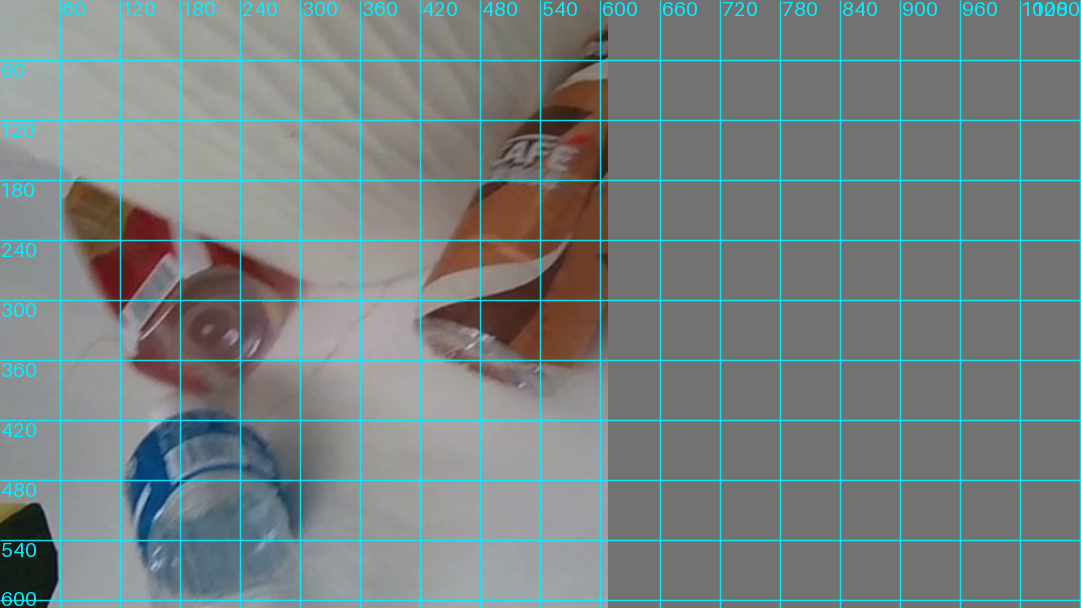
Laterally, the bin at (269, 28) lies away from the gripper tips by 3.6 cm left.
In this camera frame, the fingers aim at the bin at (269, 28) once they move up.
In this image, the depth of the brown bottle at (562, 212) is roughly 23.5 cm.
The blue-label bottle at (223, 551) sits 19.6 cm from the gripper's fingertips.
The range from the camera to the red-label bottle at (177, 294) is 31.2 cm.
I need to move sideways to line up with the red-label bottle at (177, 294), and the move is 9.7 cm left.
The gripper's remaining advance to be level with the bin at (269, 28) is 13.6 cm.
